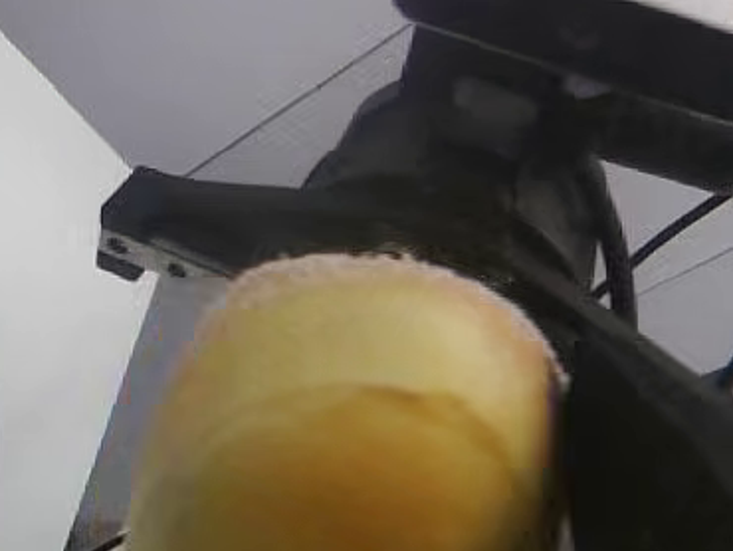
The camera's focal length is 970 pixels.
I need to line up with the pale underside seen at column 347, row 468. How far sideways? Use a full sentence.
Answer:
Laterally, the pale underside seen at column 347, row 468 lies away from the gripper tips by 7 millimeters right.
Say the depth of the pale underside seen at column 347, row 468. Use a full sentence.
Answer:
The z-distance from the camera to the pale underside seen at column 347, row 468 is 104 millimeters.
